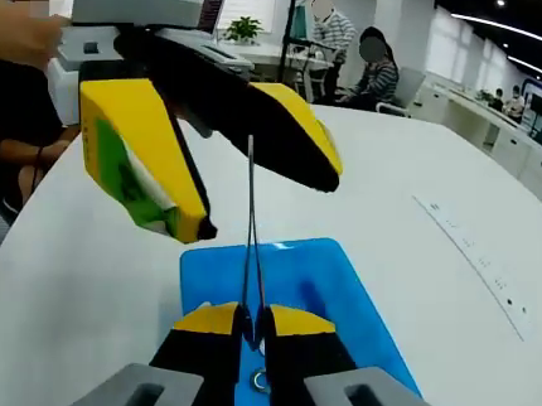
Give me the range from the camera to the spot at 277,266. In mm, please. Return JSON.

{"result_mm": 208}

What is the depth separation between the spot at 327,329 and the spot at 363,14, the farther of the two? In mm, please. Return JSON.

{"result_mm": 3449}

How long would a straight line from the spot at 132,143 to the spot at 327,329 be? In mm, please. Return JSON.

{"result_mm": 88}

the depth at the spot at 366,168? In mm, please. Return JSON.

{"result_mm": 449}

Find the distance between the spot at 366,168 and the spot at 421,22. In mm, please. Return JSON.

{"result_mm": 4319}

